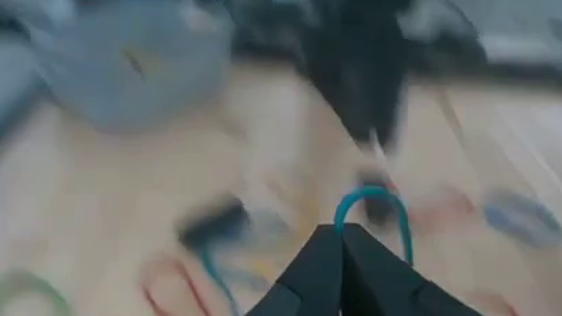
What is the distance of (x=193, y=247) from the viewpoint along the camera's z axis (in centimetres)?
34.5

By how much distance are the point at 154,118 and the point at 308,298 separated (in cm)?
45.0

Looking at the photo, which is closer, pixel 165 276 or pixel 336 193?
pixel 165 276

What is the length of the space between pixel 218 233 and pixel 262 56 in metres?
0.370

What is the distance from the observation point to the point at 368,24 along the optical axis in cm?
30.9

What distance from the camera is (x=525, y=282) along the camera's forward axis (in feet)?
1.121

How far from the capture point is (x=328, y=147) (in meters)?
0.481

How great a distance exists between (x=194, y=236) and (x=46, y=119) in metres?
0.243

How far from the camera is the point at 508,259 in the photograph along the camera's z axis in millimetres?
361

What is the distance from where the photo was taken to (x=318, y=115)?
53.8cm

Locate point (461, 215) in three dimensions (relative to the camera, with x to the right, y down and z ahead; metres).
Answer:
(0.165, 0.053, 0.404)

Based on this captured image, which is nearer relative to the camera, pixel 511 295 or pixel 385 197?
pixel 511 295

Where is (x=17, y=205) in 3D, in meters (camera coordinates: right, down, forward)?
(-0.214, 0.039, 0.370)

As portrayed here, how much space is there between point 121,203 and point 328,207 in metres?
0.177

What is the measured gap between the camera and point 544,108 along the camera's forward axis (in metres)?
0.610

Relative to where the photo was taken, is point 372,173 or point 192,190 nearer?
point 192,190

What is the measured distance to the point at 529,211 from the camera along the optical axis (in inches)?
16.44

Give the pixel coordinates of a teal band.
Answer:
(372, 214)
